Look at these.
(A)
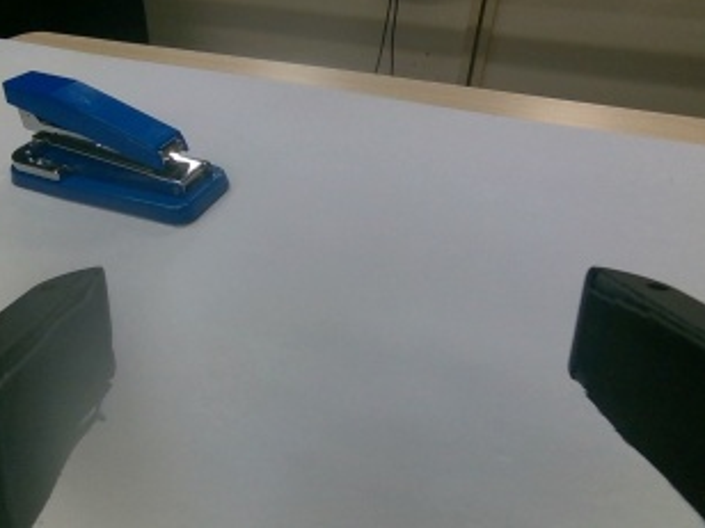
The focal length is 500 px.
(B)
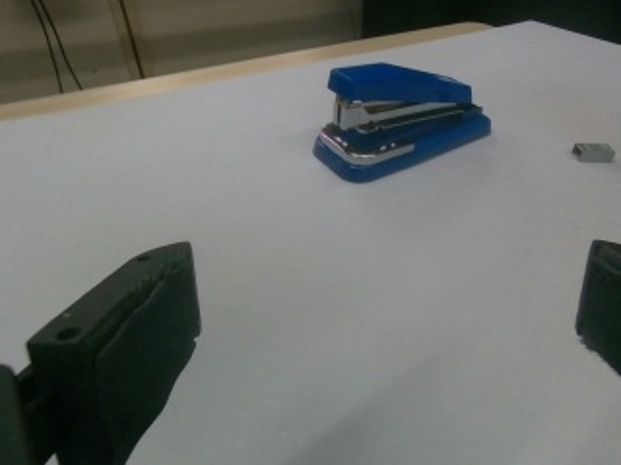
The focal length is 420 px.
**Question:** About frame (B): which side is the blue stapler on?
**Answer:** right

